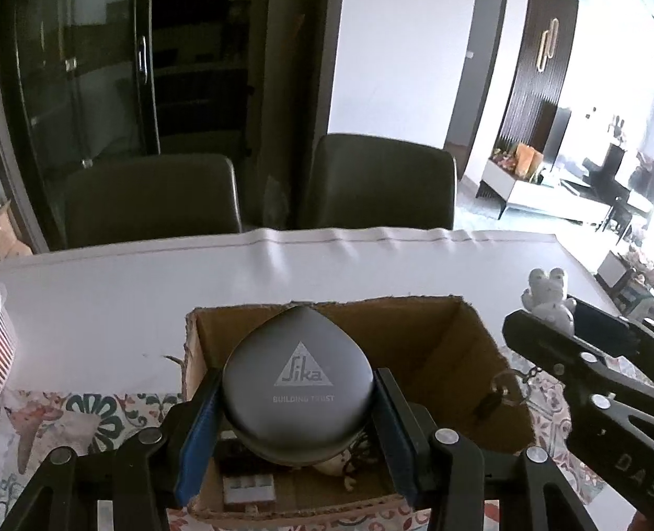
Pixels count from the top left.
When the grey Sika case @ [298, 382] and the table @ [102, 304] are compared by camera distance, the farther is the table.
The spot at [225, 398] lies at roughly 3.6 inches from the camera.
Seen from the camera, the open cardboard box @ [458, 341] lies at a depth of 10.9 inches.
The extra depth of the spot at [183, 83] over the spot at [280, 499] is 37.2 inches.
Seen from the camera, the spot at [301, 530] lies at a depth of 8.7 inches.
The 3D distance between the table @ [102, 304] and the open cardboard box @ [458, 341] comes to 18.2 inches.
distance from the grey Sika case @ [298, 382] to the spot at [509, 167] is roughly 110.0 inches
